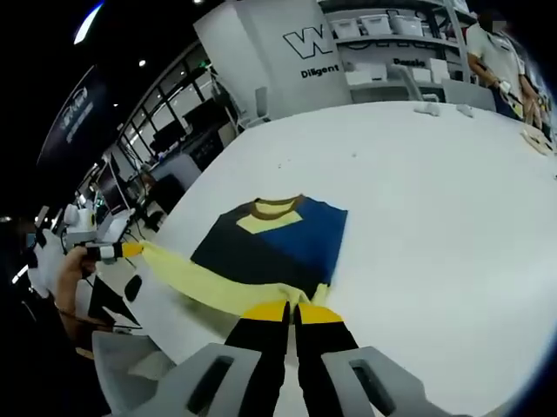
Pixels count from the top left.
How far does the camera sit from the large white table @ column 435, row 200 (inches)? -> About 10.9 inches.
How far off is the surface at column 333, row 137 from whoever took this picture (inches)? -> About 23.0 inches.
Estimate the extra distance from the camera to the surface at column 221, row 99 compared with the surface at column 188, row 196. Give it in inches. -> About 53.1 inches.
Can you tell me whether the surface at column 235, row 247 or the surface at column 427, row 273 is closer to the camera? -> The surface at column 427, row 273.
